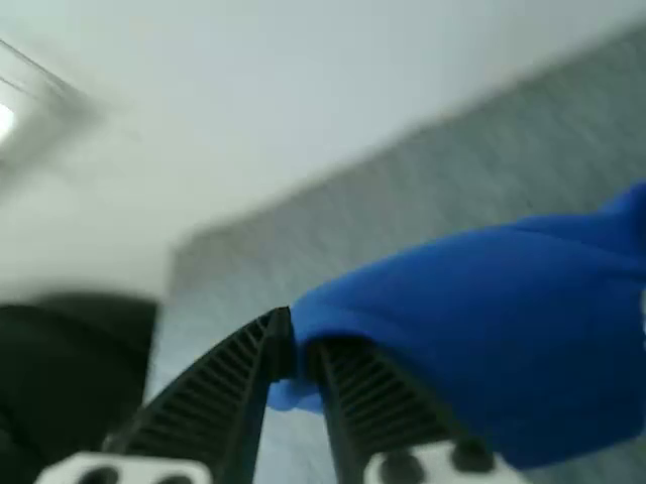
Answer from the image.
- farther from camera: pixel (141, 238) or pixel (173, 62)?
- The farther one is pixel (141, 238).
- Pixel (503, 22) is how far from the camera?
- 41.8 centimeters.
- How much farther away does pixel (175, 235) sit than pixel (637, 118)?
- 28.5 centimeters more distance.
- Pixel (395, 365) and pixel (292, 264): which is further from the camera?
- Pixel (292, 264) sits farther back.
